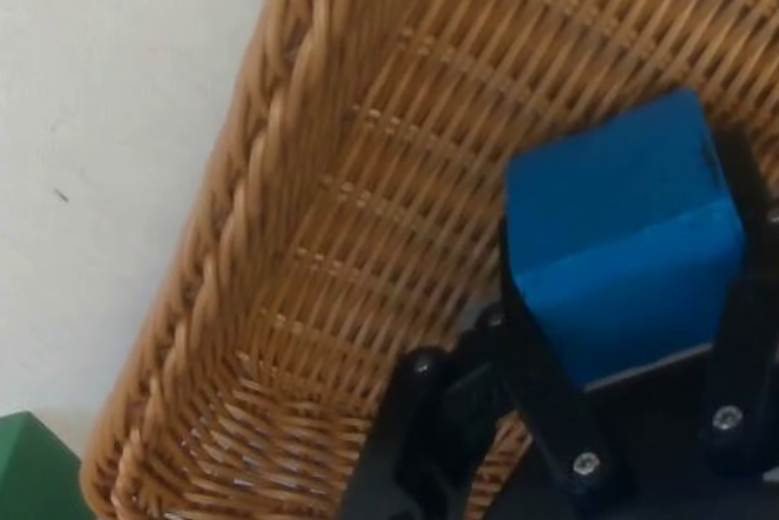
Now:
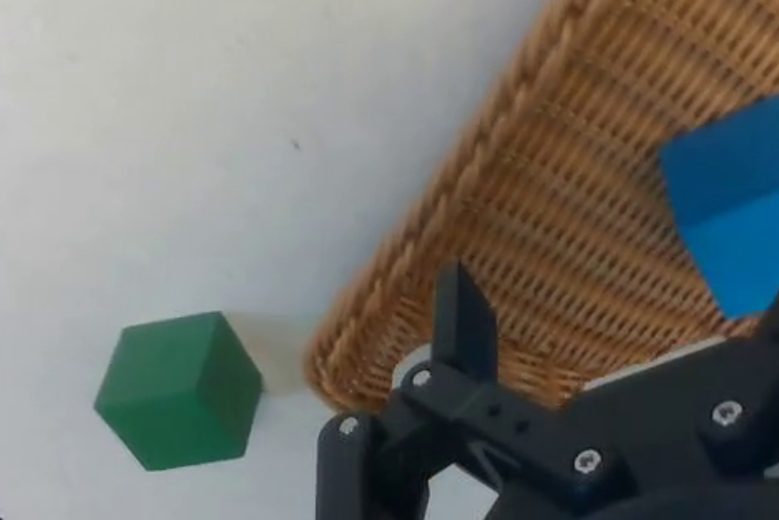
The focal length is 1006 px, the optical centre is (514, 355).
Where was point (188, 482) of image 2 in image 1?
out of view
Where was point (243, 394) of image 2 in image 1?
[71, 511]
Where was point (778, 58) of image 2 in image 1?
[691, 27]
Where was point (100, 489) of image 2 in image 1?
out of view
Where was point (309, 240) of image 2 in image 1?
[116, 315]
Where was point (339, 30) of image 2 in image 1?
[76, 36]
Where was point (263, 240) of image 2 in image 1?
[57, 319]
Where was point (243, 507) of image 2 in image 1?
out of view
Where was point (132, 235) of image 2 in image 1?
out of view
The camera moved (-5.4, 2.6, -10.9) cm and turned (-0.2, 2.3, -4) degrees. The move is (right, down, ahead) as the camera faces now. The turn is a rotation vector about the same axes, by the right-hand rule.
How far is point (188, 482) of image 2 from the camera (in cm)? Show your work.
Match in image 1: out of view, so can't triangulate
Estimated depth ≈ 56.9 cm
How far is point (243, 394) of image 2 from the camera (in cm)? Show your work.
Match in image 1: (71, 511)
Lens distortion: small
Corrected for the turn = (71, 511) rotated by (0.2, -2.3, 4) degrees = (12, 477)
Disparity in x = 12 - 243 = -231 px
Pixels from centre = 12 - 514 = -502 px
Depth = (focal length · move right - pixels from centre · move ahead) / disparity = (1006 · (-5.4) - (-502) · (-10.9)) / (-231) = (-5432.4 - 5471.8) / (-231) = -10904.2 / (-231) = 47.2 cm
